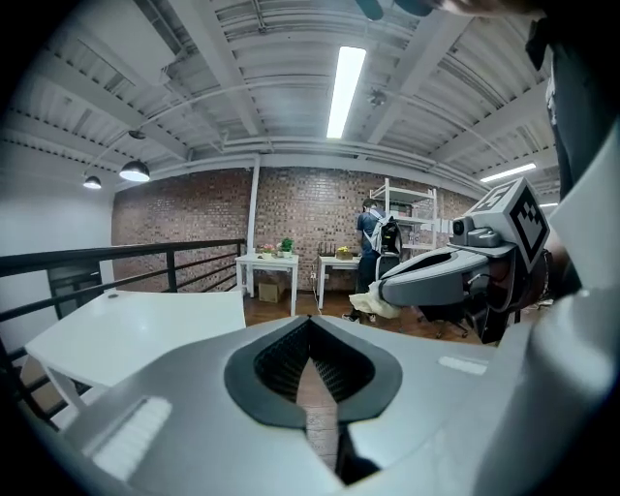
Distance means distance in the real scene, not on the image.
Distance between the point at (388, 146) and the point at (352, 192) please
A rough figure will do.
Around 131 cm.
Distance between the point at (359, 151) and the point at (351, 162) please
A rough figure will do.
Around 44 cm.
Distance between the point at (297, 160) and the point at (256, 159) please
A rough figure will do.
Around 79 cm.
